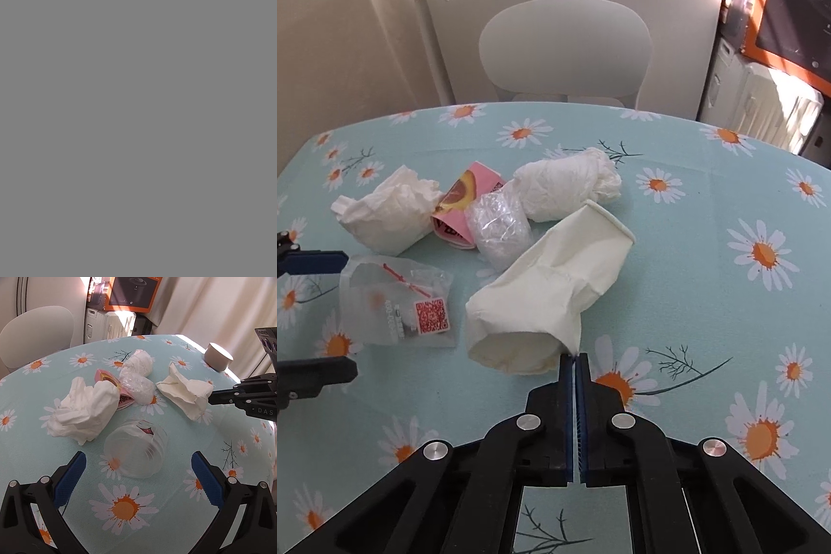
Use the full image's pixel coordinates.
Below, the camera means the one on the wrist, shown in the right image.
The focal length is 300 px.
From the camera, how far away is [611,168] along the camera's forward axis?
0.194 m

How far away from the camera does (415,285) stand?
168mm

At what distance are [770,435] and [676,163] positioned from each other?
22.9 cm

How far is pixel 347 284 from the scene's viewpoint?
141 millimetres

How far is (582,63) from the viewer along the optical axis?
1.797 feet

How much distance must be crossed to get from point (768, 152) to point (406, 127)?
0.436 m

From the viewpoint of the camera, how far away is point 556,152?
0.829 ft

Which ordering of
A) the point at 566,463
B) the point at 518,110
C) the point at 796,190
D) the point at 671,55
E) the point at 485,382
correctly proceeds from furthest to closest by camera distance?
the point at 671,55, the point at 518,110, the point at 796,190, the point at 485,382, the point at 566,463

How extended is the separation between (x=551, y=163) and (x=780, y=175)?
0.239m

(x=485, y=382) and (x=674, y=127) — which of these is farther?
(x=674, y=127)

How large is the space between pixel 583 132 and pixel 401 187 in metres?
0.179

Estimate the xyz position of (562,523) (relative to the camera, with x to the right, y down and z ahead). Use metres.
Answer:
(0.003, 0.135, 0.122)

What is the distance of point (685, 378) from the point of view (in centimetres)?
15.4

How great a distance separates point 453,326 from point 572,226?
0.100 m

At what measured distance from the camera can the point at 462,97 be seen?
107.9 cm

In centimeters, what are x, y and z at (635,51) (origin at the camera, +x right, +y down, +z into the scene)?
(16.7, -49.0, 48.7)

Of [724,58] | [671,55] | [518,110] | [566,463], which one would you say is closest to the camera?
[566,463]

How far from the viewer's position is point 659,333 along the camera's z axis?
169mm

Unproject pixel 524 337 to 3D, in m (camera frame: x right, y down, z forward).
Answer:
(-0.012, 0.025, 0.121)

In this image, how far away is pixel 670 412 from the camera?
0.480 ft

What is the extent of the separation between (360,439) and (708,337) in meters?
0.241

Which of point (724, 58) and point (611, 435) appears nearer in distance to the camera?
point (611, 435)

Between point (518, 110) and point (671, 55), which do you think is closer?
point (518, 110)
